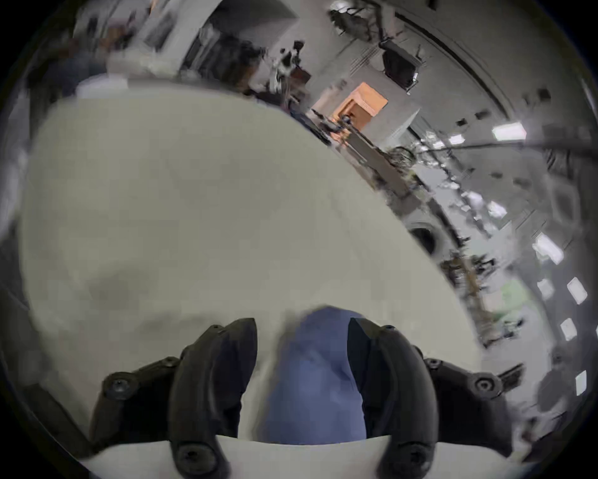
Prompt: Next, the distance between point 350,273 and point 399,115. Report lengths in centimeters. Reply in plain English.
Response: The distance separating point 350,273 and point 399,115 is roughly 661.9cm.

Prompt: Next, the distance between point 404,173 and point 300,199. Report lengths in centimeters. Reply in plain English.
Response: The distance separating point 404,173 and point 300,199 is roughly 150.2cm.

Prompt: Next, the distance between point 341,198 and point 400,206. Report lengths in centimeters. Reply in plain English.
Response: The distance separating point 341,198 and point 400,206 is roughly 148.0cm.

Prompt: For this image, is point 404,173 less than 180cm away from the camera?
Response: yes

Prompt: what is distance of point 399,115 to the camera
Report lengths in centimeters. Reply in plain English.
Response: Point 399,115 lies at roughly 433.2cm from the camera.

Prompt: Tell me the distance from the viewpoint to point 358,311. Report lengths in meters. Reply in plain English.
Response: The z-distance from the camera to point 358,311 is 0.241m.

